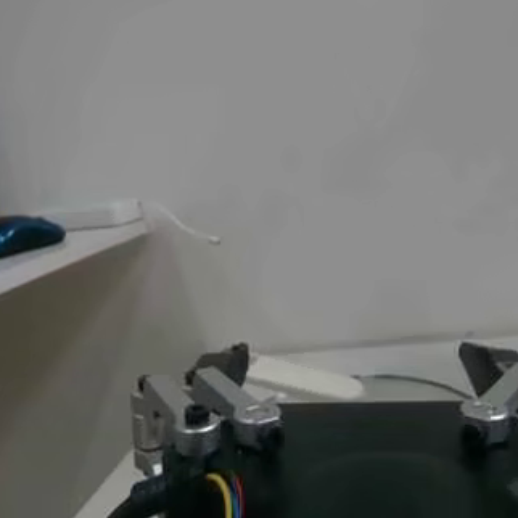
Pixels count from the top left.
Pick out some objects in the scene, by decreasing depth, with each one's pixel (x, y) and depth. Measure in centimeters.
white power strip: [119, 211], 63.8 cm
white power strip: [274, 374], 47.0 cm

